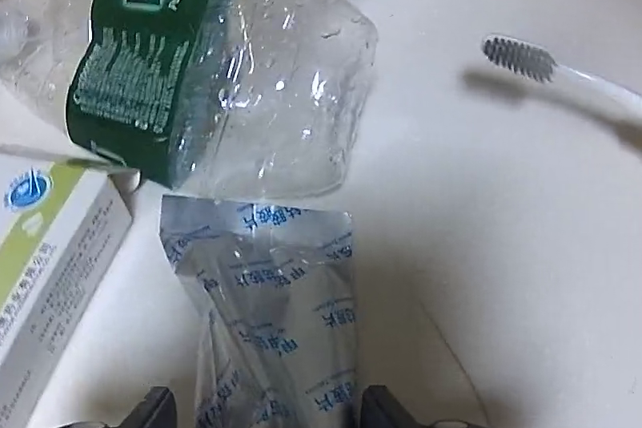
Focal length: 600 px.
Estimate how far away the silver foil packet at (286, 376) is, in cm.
15.0
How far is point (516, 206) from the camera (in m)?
0.206
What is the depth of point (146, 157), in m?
0.219
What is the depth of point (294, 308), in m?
0.150
